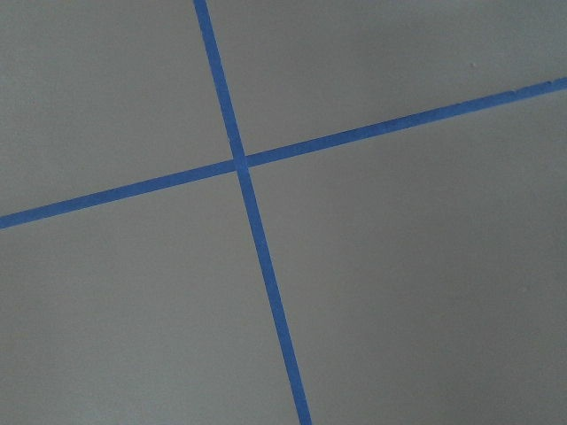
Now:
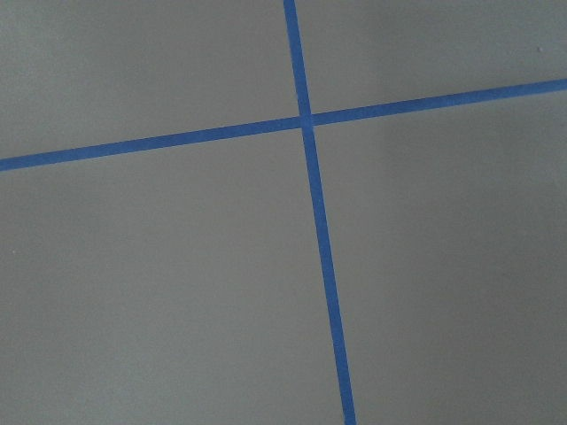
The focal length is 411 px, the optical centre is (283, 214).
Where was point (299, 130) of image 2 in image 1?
[235, 173]
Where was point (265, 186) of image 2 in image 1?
[206, 233]
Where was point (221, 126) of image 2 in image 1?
[156, 176]
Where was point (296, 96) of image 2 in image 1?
[228, 138]
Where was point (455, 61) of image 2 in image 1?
[387, 87]
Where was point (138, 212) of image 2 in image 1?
[81, 272]
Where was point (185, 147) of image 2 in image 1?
[121, 201]
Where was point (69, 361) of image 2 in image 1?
out of view
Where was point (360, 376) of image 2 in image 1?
[321, 415]
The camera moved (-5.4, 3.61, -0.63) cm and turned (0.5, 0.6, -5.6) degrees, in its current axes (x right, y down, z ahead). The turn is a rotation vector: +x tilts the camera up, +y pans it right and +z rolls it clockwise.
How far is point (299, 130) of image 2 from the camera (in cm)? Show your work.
Same point in image 1: (235, 173)
Lens distortion: small
With the camera's turn undone = (235, 173) rotated by (-0.5, -0.6, 5.6) degrees = (235, 172)
Disparity in x = 235 − 299 = -64 px
Pixels from centre = 235 − 283 = -48 px
Depth = (focal length × move right − pixels from centre × move ahead) ÷ disparity = (411 × (-5.4) − (-48) × (-0.63)) ÷ (-64) = (-2219.4 − 30.24) ÷ (-64) = -2249.64 ÷ (-64) = 35.2 cm
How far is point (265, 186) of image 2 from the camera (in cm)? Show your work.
Same point in image 1: (206, 233)
Lens distortion: small
With the camera's turn undone = (206, 233) rotated by (-0.5, -0.6, 5.6) degrees = (200, 229)
Disparity in x = 200 − 265 = -65 px
Pixels from centre = 200 − 283 = -83 px
Depth = (focal length × move right − pixels from centre × move ahead) ÷ disparity = (411 × (-5.4) − (-83) × (-0.63)) ÷ (-65) = (-2219.4 − 52.29) ÷ (-65) = -2271.69 ÷ (-65) = 34.9 cm
